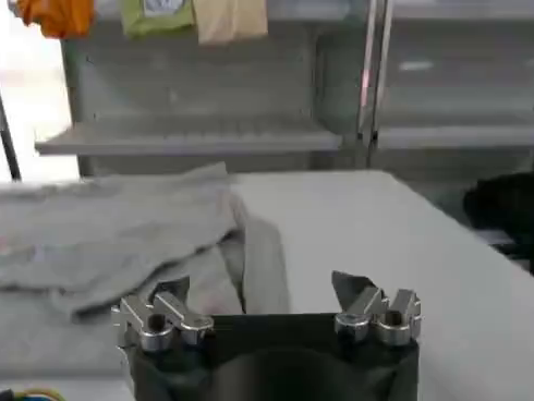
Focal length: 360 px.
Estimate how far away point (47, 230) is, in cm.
38.5
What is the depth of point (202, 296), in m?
0.278
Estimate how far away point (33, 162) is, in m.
1.632
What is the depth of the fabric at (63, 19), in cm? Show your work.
Physical size ≈ 18.0 cm
Edges: (22, 19), (92, 19)
Size in the image = 92 - 22 = 70 px
Depth = focal length × physical size / size in the image = 360 × 18.0 / 70 = 92.6 cm
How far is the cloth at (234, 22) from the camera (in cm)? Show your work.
Physical size ≈ 18.8 cm
Edges: (196, 22), (267, 22)
Size in the image = 267 - 196 = 71 px
Depth = focal length × physical size / size in the image = 360 × 18.8 / 71 = 95.3 cm
